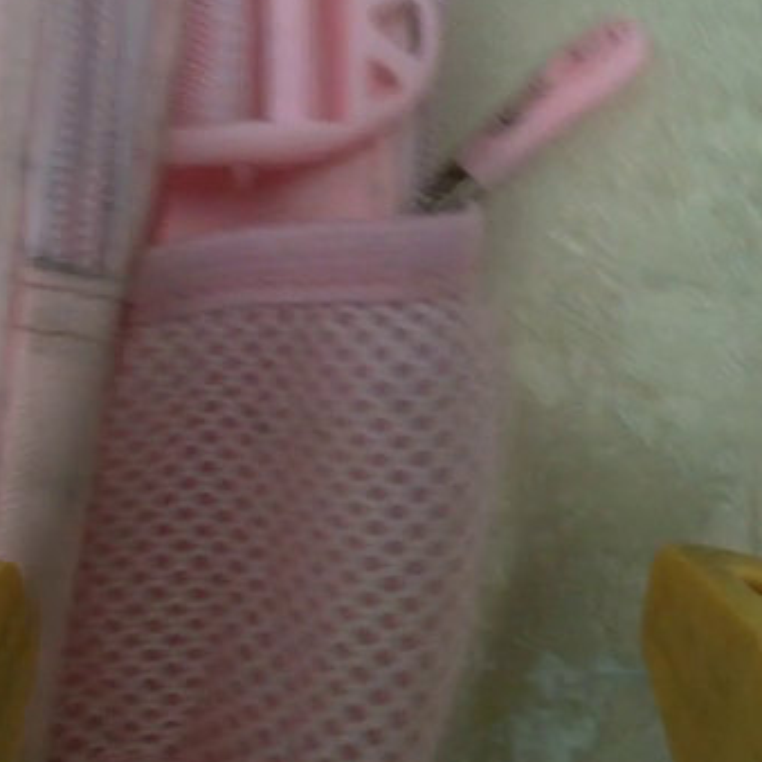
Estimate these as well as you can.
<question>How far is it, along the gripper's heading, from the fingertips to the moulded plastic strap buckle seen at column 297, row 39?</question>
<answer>Something like 44 millimetres.</answer>
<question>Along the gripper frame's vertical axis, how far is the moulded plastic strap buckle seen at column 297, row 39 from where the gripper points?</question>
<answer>Go 49 millimetres up.</answer>
